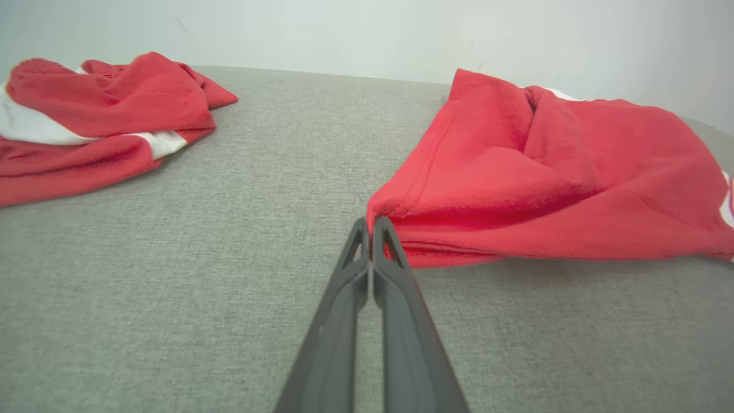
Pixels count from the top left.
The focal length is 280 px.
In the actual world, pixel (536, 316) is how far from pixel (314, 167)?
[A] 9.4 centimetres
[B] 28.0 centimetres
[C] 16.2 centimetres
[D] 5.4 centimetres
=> C
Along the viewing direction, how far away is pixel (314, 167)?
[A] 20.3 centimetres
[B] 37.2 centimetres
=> A
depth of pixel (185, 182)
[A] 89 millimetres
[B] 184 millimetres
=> B
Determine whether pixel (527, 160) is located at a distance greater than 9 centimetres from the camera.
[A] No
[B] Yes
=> B
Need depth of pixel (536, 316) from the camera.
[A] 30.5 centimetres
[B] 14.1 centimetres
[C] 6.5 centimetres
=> B
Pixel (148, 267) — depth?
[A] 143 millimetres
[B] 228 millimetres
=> A
